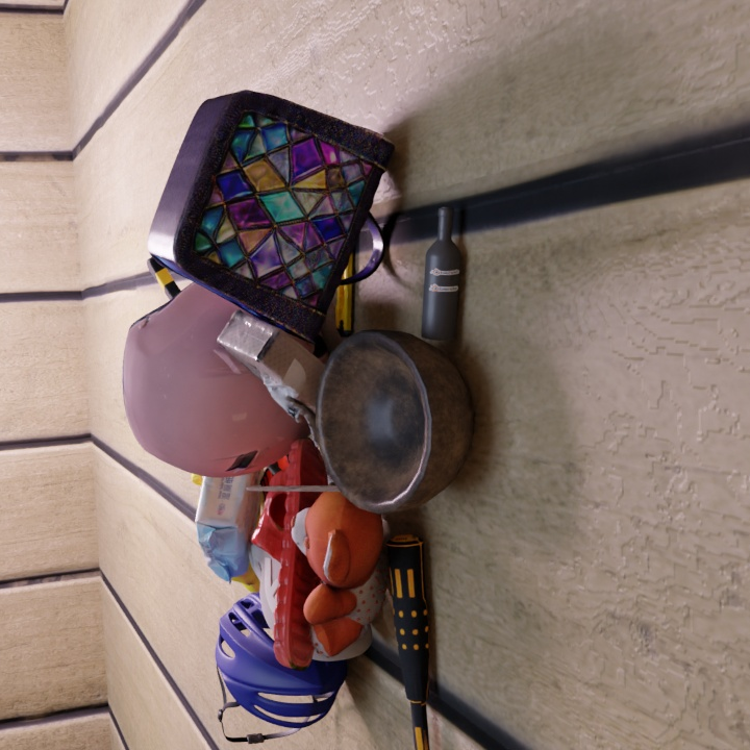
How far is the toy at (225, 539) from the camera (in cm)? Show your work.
Edges: (256, 472), (250, 591)
True size across the view ~ 16.9 cm
Apparent size = sqrt((256 - 250)**2 + (591 - 472)**2) = 119 px
Focal length ~ 960 px
Depth = focal length * true size / apparent size = 960 * 16.9 / 119 = 136.3 cm
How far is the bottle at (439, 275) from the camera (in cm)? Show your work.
Edges: (448, 206), (438, 345)
True size across the view ~ 12.0 cm
Apparent size = sqrt((448 - 438)**2 + (345 - 206)**2) = 139 px
Depth = focal length * true size / apparent size = 960 * 12.0 / 139 = 82.9 cm
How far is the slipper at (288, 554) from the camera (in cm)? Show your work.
Edges: (299, 440), (283, 666)
True size across the view ~ 23.9 cm
Apparent size = sqrt((299 - 283)**2 + (666 - 440)**2) = 227 px
Depth = focal length * true size / apparent size = 960 * 23.9 / 227 = 101.1 cm
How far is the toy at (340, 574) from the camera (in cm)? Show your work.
Edges: (334, 491), (334, 660)
True size across the view ~ 16.9 cm
Apparent size = 660 - 491 = 169 px
Depth = focal length * true size / apparent size = 960 * 16.9 / 169 = 96.0 cm
